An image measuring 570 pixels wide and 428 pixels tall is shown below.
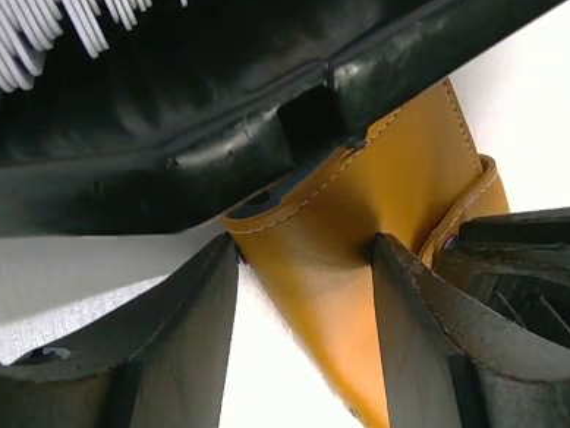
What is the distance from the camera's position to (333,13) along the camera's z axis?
68 millimetres

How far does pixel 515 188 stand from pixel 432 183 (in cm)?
5.2

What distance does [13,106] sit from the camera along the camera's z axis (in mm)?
70

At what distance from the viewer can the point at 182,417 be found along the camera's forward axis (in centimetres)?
8.9

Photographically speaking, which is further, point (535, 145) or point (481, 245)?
point (535, 145)

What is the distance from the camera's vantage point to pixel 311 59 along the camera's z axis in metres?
0.060

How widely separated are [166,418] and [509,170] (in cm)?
15.5

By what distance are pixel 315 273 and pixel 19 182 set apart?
0.341 ft

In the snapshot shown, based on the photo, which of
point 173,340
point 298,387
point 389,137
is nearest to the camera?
point 173,340

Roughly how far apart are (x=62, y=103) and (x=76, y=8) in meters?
0.011

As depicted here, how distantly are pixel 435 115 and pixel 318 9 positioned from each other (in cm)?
9.8

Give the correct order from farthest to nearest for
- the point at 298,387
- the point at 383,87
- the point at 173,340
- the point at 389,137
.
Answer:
the point at 298,387
the point at 389,137
the point at 173,340
the point at 383,87

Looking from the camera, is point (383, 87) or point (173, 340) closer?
point (383, 87)

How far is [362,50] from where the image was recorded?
0.060 meters

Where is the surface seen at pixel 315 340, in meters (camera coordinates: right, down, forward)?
(0.009, 0.038, 0.173)

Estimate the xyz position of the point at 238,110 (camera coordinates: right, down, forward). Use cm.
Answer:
(-0.5, -1.0, 5.7)

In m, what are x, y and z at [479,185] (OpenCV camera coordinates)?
(0.060, -0.009, 0.173)

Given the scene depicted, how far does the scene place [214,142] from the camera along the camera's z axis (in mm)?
57

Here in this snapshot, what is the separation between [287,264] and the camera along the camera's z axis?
15.3 centimetres

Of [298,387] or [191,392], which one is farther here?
[298,387]

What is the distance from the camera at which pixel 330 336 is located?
0.567 feet

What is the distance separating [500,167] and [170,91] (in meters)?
0.156

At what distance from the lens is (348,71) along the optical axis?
60 millimetres
